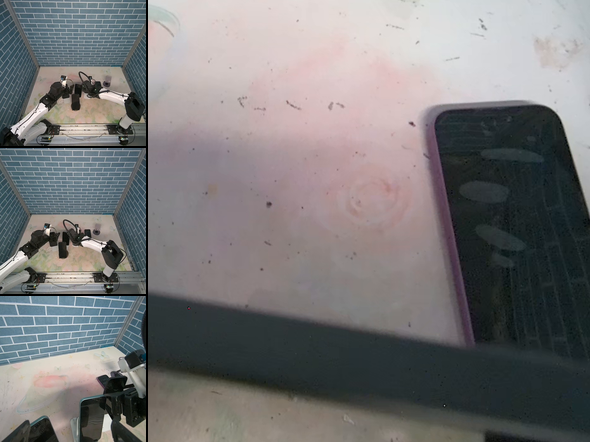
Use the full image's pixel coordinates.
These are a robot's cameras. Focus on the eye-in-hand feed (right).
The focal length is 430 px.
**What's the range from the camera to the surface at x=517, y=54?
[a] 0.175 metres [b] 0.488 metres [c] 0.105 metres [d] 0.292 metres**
d

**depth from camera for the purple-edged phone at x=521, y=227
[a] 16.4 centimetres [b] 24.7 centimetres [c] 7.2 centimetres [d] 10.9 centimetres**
b

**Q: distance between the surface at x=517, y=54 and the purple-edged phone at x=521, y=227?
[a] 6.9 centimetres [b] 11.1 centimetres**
b

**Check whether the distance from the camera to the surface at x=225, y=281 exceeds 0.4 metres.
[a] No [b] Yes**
a

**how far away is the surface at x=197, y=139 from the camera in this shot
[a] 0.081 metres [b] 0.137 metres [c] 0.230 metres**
c

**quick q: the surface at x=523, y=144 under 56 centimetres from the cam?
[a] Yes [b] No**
a

